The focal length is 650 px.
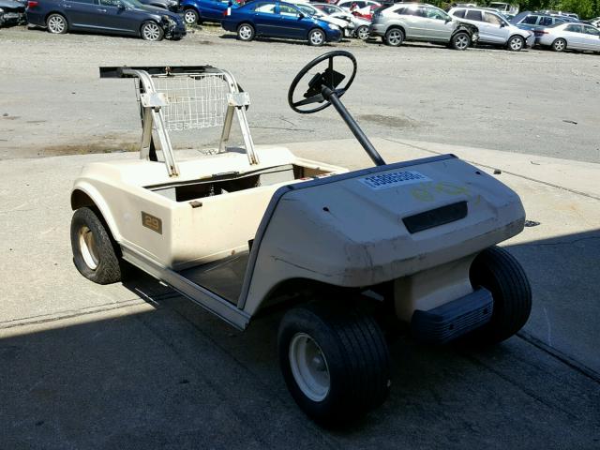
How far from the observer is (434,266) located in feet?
9.19

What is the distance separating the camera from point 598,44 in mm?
25719

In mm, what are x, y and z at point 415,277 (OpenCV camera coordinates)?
(511, 234, 2875)

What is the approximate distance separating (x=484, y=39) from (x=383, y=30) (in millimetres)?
4388

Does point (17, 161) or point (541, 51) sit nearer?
point (17, 161)

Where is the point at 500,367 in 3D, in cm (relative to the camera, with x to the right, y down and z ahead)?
(104, 74, 337)

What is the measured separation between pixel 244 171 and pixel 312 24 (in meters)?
18.0

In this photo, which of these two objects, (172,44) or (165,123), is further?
(172,44)

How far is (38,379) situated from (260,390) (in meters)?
1.07

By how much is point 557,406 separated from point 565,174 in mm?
4822

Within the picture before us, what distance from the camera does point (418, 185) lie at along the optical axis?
298cm

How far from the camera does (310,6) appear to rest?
23484 millimetres

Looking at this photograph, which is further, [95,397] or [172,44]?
[172,44]

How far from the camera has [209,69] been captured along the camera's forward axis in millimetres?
4352

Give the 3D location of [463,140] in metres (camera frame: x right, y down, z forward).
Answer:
(2.30, -1.19, 9.16)

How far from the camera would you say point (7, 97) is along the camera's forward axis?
10.4m

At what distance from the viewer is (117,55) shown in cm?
1548

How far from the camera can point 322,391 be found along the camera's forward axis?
2.87 metres

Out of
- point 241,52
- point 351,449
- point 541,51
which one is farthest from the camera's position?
point 541,51

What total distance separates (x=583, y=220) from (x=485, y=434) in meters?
3.48

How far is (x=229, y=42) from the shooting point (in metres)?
20.3

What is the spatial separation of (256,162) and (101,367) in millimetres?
1728

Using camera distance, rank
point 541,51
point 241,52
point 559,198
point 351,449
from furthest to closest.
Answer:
point 541,51
point 241,52
point 559,198
point 351,449
